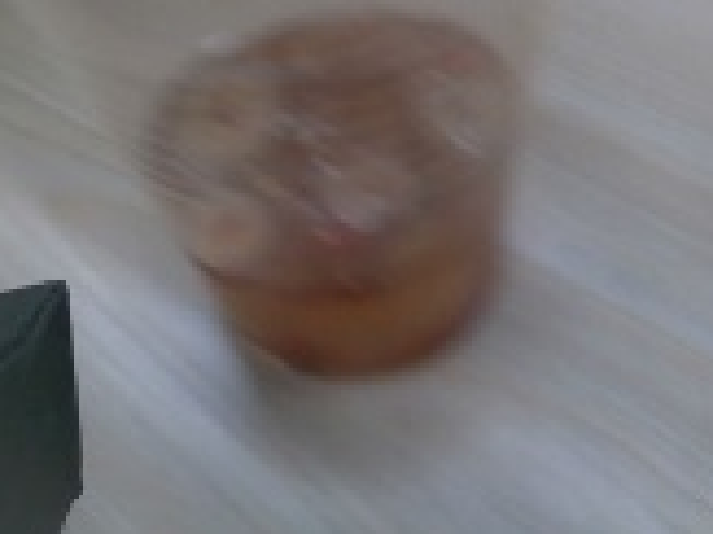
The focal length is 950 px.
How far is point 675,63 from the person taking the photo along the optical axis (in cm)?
19.0

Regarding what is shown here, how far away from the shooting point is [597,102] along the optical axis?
7.33 inches

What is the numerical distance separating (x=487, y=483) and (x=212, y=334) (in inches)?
2.11

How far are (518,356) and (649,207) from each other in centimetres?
3.9

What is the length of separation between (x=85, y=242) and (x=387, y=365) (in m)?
0.06

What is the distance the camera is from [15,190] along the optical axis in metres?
0.19

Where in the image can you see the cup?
[347,168]

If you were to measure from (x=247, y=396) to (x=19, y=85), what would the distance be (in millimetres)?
93

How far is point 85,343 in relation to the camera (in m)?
0.17

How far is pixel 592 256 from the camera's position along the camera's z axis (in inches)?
6.58

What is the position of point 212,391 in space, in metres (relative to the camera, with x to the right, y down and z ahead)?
(-0.024, 0.021, 0.160)

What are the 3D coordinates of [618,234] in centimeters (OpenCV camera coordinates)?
(4.6, -0.6, 16.9)

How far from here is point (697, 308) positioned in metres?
0.16

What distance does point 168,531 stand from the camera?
0.15 metres

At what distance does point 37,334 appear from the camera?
86 mm
